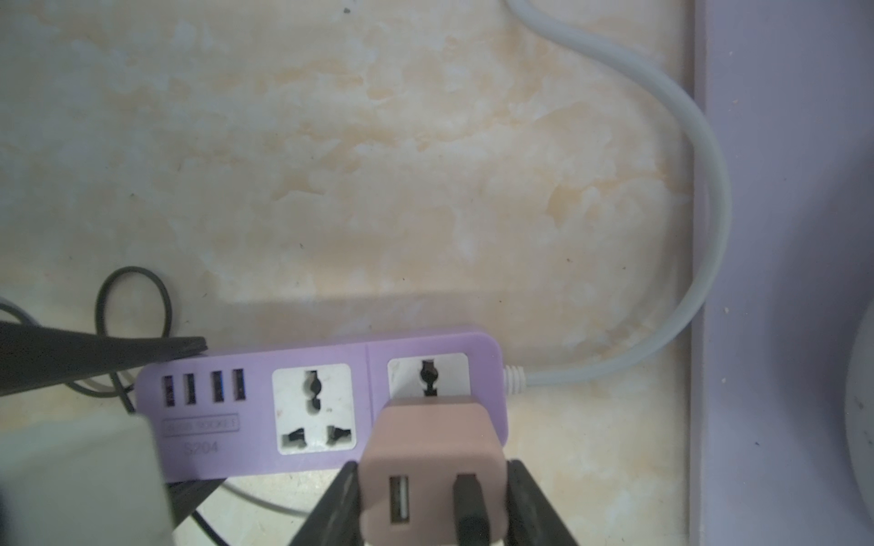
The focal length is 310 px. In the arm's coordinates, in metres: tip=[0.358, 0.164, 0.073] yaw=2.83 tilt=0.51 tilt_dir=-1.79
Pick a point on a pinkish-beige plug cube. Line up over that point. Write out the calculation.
Pinkish-beige plug cube: pixel (428, 444)
Where the gripper would land: (434, 455)
Offset right in the picture ~ -0.002 m
Offset up in the picture ~ 0.009 m
Picture right, in the arm's axes = (cos(yaw), sin(yaw)) = (cos(2.83), sin(2.83)) = (-0.952, 0.307)
Picture up, in the arm's axes = (-sin(yaw), cos(yaw)) = (-0.307, -0.952)
Move = offset right * picture right + offset up * picture up = -0.002 * (-0.952, 0.307) + 0.009 * (-0.307, -0.952) = (-0.001, -0.009) m
Target = tip + move = (0.358, 0.164) + (-0.001, -0.009) = (0.357, 0.155) m
Distance to move = sqrt((-0.001)**2 + (-0.009)**2) = 0.009 m
Lined up already (within 0.02 m)? 0.009 < 0.02, so yes
